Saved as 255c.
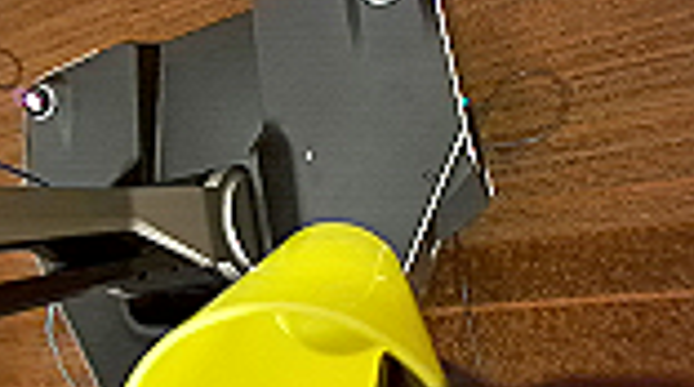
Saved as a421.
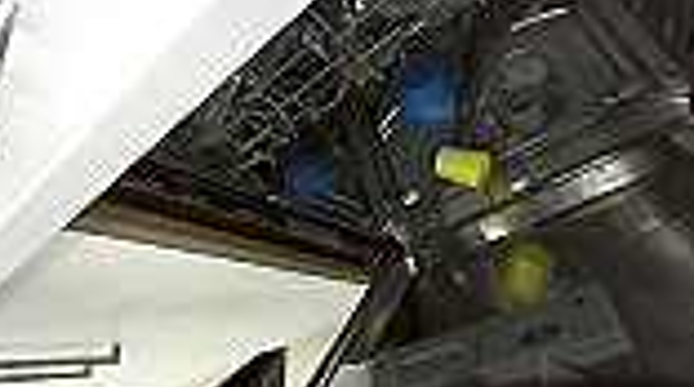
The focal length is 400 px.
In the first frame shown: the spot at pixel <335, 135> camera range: 456mm
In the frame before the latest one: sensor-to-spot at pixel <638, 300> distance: 603mm
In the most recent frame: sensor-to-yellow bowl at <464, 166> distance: 757mm
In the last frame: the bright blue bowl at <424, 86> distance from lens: 878mm
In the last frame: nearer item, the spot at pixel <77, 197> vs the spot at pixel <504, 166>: the spot at pixel <77, 197>
